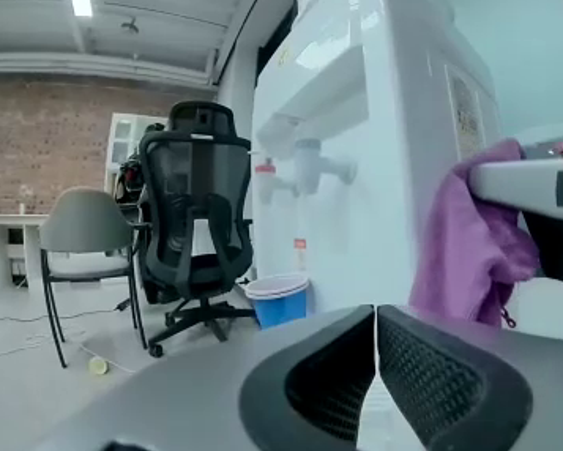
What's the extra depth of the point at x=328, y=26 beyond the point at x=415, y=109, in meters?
0.049 metres

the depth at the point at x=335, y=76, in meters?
0.190 metres

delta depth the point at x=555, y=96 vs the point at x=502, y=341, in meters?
0.246 metres

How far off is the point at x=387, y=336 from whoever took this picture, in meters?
0.094 metres

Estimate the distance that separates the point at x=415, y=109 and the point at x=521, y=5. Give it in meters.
0.892 metres

